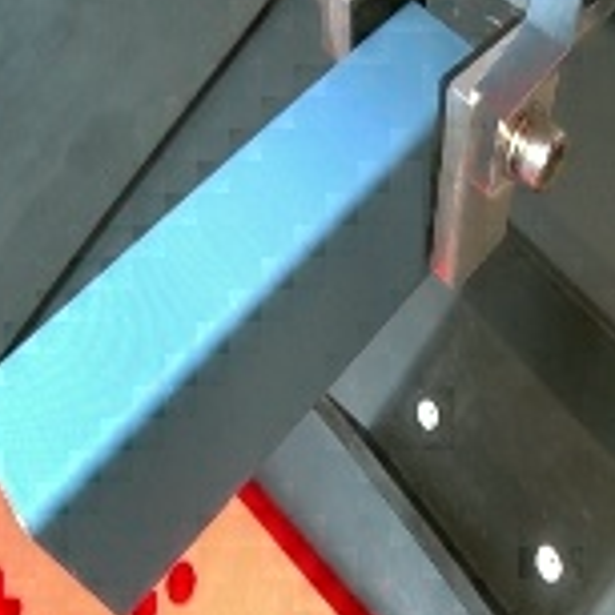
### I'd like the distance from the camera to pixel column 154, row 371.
11.2 centimetres

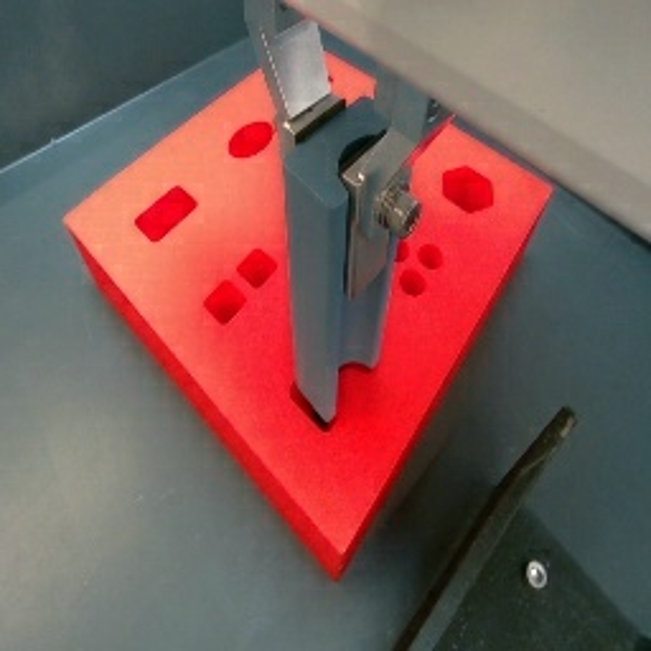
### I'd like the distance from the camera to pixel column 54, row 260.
29.7 centimetres

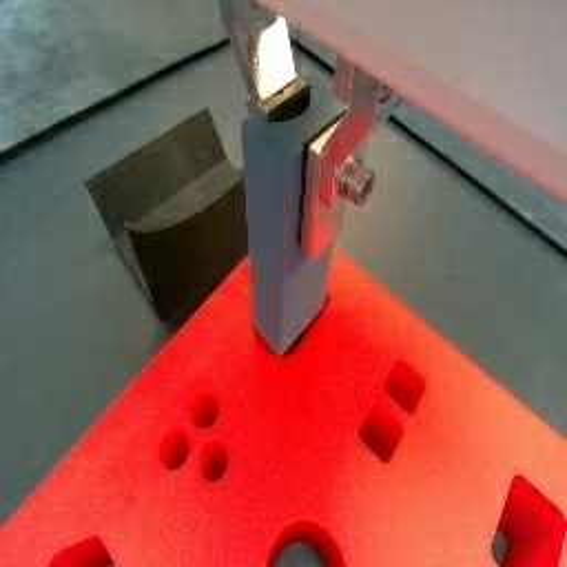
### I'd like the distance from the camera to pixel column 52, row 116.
35.2 centimetres

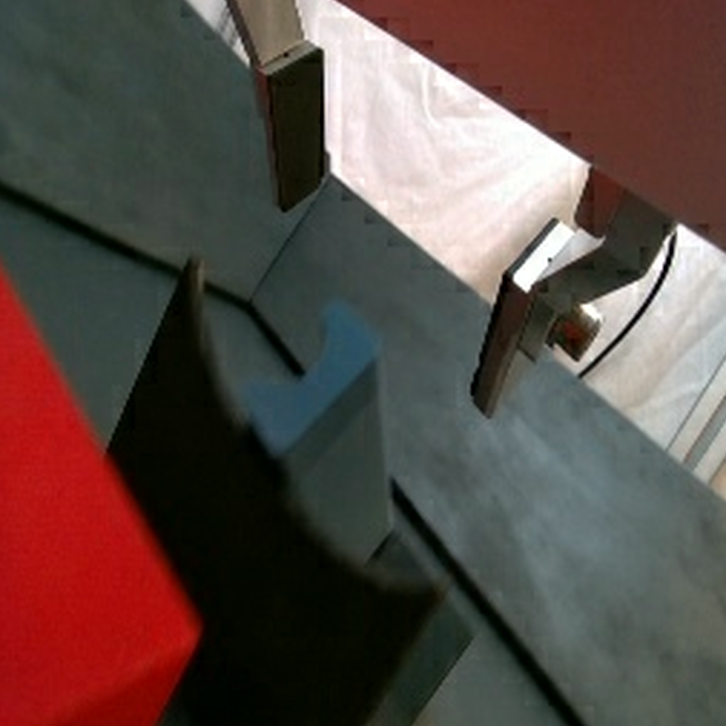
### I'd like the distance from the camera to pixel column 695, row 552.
32.9 centimetres

